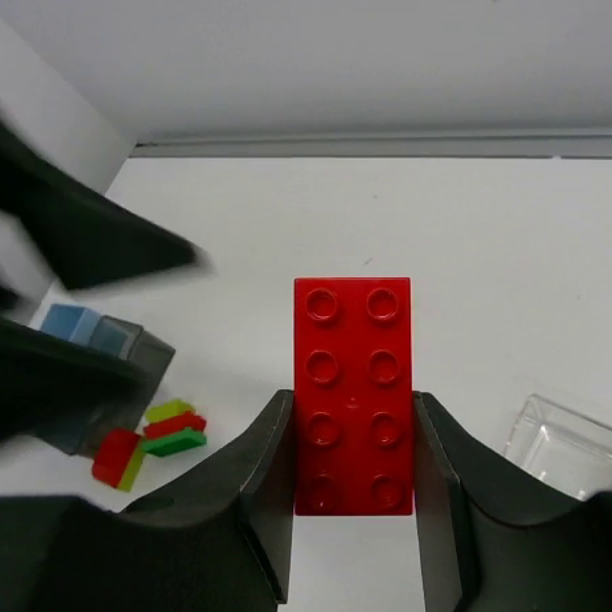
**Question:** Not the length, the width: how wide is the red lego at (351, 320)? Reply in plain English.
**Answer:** Edge to edge, the red lego at (351, 320) spans 1.2 in.

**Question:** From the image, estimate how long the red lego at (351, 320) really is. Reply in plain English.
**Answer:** Tip to tip, the red lego at (351, 320) measures about 2.5 in.

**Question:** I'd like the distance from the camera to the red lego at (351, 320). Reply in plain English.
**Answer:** In this image, the depth of the red lego at (351, 320) is roughly 5.4 in.

